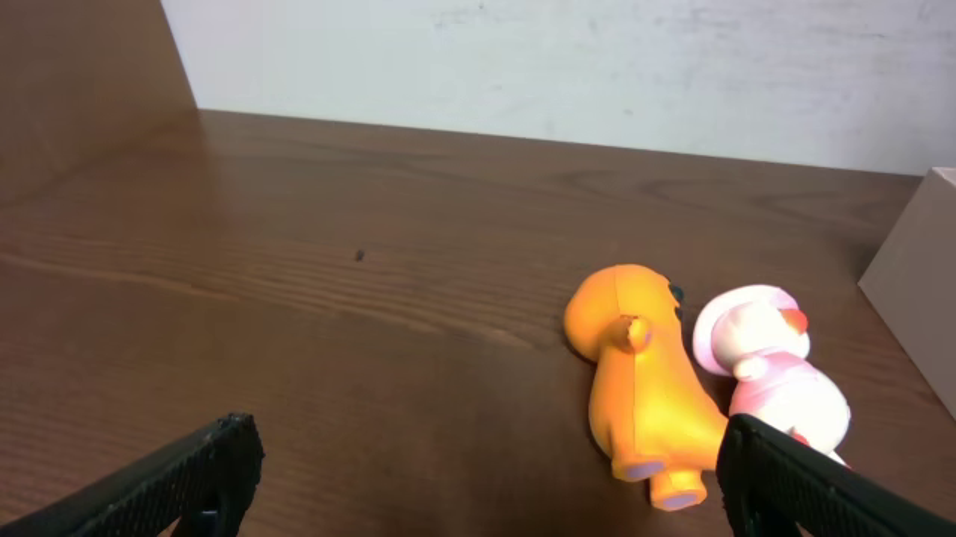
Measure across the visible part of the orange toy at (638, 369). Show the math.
True span ≈ 13.3 cm
Edge pixels: (602, 270), (688, 505)
Apparent span = √((688 − 602)² + (505 − 270)²) = 250 px
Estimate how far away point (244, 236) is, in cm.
42.7
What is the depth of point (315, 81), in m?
0.621
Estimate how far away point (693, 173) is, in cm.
53.5
